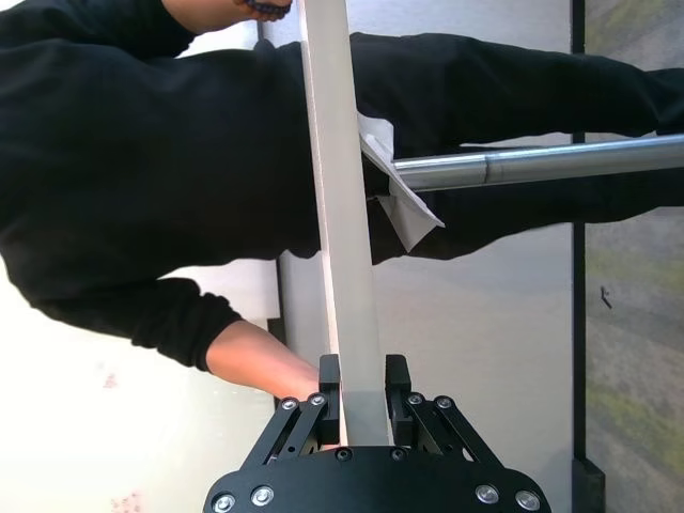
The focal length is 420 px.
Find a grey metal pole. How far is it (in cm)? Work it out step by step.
Pixel: (511, 166)
Endpoints: (539, 149), (541, 180)
Apparent size = sqrt((541 - 539)^2 + (180 - 149)^2) = 31 px
True size ≈ 2.7 cm
Depth = focal length * true size / apparent size = 420 * 2.7 / 31 = 36.6 cm
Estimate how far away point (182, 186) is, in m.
0.593
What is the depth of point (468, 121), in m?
0.714
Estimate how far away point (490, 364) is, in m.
1.407
